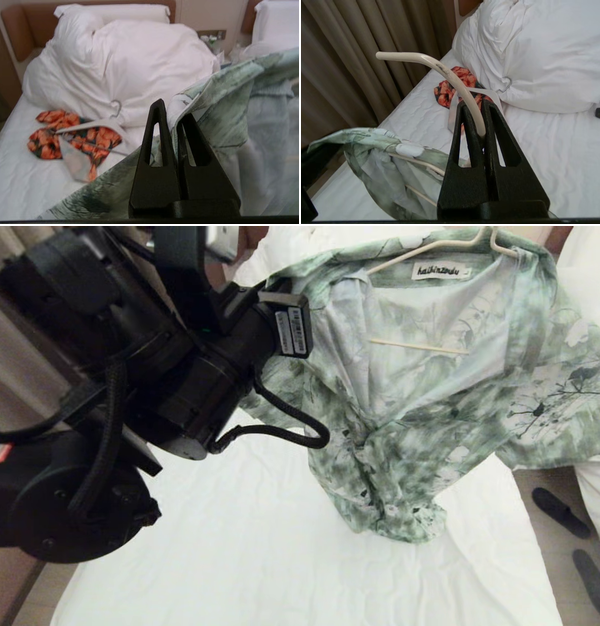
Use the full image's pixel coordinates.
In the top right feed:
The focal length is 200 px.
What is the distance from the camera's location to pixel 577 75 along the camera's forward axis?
0.811 meters

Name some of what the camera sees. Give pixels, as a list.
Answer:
- hanger (436, 67)

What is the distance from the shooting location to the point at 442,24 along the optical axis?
205.5 centimetres

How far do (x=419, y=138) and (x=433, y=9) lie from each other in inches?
58.32

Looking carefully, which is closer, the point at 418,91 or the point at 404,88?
the point at 418,91

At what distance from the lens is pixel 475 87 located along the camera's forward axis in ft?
3.593

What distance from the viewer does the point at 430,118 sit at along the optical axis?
1081mm

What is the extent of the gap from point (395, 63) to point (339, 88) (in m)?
0.483

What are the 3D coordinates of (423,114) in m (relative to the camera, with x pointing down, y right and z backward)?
(0.011, -0.144, -1.110)

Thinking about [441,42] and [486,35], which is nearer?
[486,35]

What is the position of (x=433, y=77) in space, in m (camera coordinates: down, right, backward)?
(-0.221, -0.108, -1.303)

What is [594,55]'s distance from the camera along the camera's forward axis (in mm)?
795

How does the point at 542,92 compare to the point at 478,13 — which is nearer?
the point at 542,92

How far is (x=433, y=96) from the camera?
119.2 cm

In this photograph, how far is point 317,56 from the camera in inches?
57.83

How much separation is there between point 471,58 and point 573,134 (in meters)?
0.667

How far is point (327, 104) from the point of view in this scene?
1.622m

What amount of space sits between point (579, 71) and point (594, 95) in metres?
0.125
